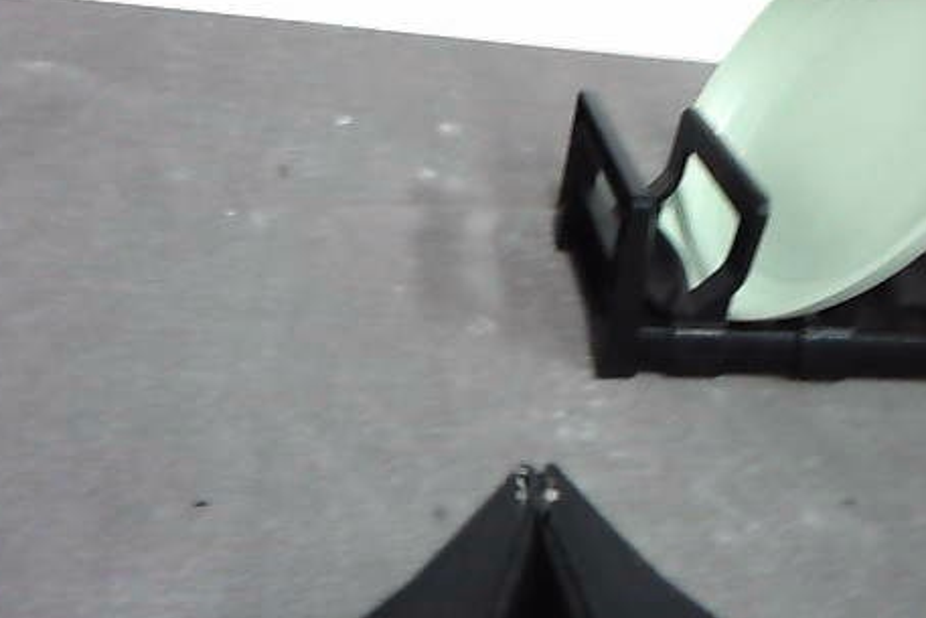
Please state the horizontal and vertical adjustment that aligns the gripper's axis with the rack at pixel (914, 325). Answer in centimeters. The sideways and vertical offset from the gripper's axis to the rack at pixel (914, 325) is 17.0 cm to the right and 7.9 cm down.
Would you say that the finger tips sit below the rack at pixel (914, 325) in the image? Yes.
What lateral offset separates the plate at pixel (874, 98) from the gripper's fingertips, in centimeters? Measured sideways from the fingers, the position of the plate at pixel (874, 98) is 14.7 cm to the right.
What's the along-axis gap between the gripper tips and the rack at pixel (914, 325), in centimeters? Depth-wise, along the approach, the rack at pixel (914, 325) lies in front of the fingers by 27.1 cm.
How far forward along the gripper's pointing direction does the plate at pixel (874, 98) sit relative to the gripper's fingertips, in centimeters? The remaining forward travel before the fingers are even with the plate at pixel (874, 98) is 29.3 cm.
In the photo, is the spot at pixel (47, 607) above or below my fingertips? In the photo, the spot at pixel (47, 607) is below the fingertips.
